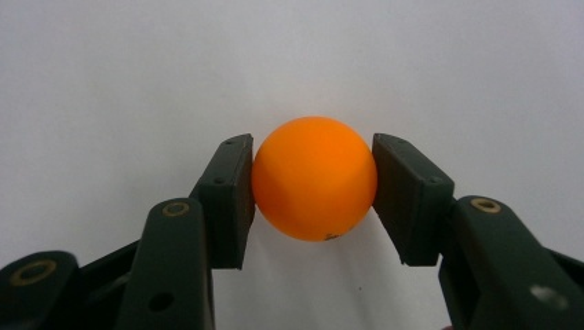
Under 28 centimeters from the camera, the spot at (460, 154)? yep
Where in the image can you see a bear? I can't see the bear here.
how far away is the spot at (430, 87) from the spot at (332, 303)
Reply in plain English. Approximately 10.3 centimeters.
